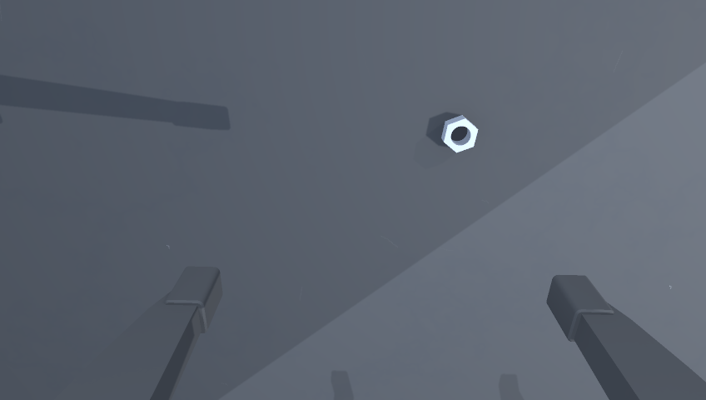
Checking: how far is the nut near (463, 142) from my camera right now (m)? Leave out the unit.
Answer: 0.239
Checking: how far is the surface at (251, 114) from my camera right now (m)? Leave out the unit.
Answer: 0.241
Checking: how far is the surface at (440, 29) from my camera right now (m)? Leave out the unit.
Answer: 0.222
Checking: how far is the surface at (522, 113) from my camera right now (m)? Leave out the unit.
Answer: 0.238
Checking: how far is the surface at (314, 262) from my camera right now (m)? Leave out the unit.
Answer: 0.277
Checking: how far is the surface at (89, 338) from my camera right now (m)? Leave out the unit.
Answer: 0.304
